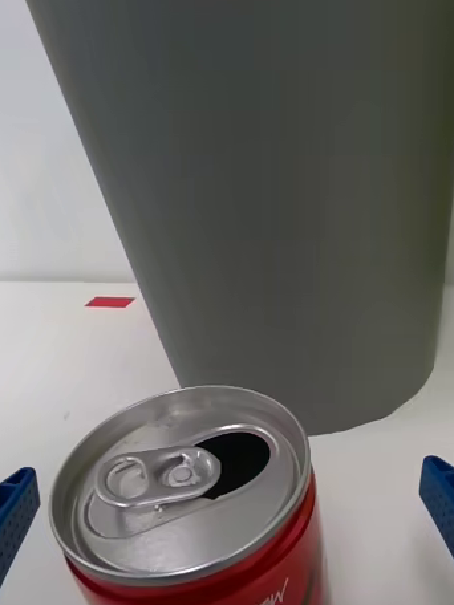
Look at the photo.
Identify whichever of point (214, 592) and the gray bin at pixel (274, 138) lies farther from the camera.
[a] point (214, 592)
[b] the gray bin at pixel (274, 138)
Answer: [b]
Identify whichever of point (177, 52) and the can at pixel (199, 591) lies farther from the camera.
[a] the can at pixel (199, 591)
[b] point (177, 52)
Answer: [b]
Identify whichever of point (73, 572) and point (258, 43) lies farther from the camera.
[a] point (73, 572)
[b] point (258, 43)
Answer: [b]
Identify whichever of point (299, 491) and point (44, 190) lies farther from the camera.
[a] point (44, 190)
[b] point (299, 491)
Answer: [a]
What's the camera's distance to point (388, 421)?
[a] 260 millimeters
[b] 93 millimeters
[c] 156 millimeters
[d] 434 millimeters
Answer: [a]
